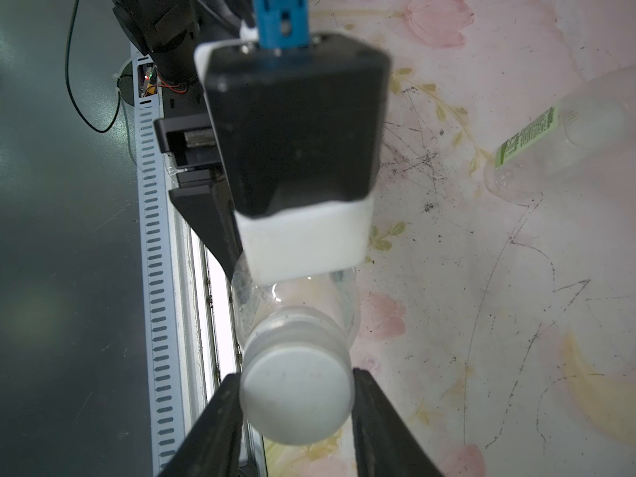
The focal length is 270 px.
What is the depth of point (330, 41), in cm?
5.1
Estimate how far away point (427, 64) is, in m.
0.41
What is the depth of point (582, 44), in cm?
41.2
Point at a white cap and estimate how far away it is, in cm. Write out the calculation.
Location: (296, 383)
Edges: (242, 376), (352, 376)
Size in pixels = 352 − 242 = 110 px
Real size ≈ 3.5 cm
Distance = focal length × real size ÷ size in pixels = 270 × 3.5 ÷ 110 = 8.6 cm
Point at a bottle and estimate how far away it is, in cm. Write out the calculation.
Location: (606, 116)
Edges: (572, 92), (603, 155)
Size in pixels = √((603 − 572)² + (155 − 92)²) = 70 px
Real size ≈ 6.4 cm
Distance = focal length × real size ÷ size in pixels = 270 × 6.4 ÷ 70 = 24.7 cm
